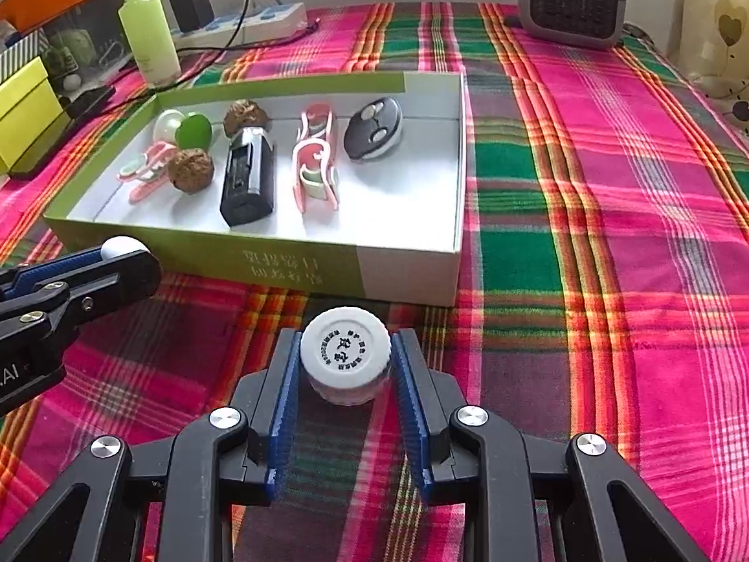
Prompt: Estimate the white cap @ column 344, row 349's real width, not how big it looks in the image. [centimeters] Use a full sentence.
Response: The width across the white cap @ column 344, row 349 works out to 2.5 cm.

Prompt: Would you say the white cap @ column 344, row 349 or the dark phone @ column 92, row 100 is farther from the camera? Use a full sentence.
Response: Of the white cap @ column 344, row 349 and the dark phone @ column 92, row 100, the more remote from the camera is the dark phone.

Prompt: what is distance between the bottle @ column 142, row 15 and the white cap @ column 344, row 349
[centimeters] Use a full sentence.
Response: A string stretched from the bottle @ column 142, row 15 to the white cap @ column 344, row 349 would measure 42.1 cm.

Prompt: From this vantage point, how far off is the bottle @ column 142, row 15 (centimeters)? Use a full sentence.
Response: The bottle @ column 142, row 15 lies at roughly 34.4 cm from the camera.

